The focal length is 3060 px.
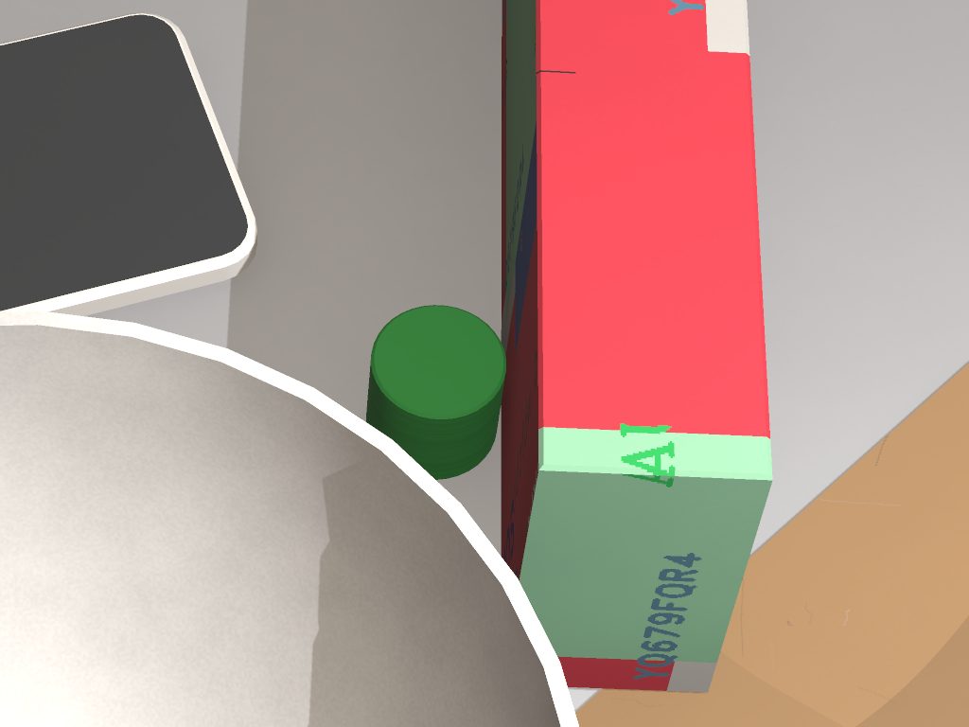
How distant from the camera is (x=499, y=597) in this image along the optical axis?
1.710 feet

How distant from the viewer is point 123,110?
657mm

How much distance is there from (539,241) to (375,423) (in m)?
0.08

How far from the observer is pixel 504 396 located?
621 mm

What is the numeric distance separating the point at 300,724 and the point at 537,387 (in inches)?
3.16

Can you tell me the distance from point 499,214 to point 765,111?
6.7cm

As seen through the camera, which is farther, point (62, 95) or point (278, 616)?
point (62, 95)

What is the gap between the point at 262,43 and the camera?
2.232 feet

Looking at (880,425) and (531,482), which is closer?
(531,482)

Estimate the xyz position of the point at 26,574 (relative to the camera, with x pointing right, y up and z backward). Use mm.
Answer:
(-86, -39, -572)

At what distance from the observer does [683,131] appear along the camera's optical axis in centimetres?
56.9

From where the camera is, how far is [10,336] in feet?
1.78

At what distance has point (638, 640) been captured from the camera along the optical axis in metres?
0.58

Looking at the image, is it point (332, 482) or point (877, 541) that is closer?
point (332, 482)

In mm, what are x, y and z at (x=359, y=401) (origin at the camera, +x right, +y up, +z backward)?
(-26, -8, -632)

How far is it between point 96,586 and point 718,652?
11.9 cm

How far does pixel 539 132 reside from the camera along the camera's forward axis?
566 millimetres
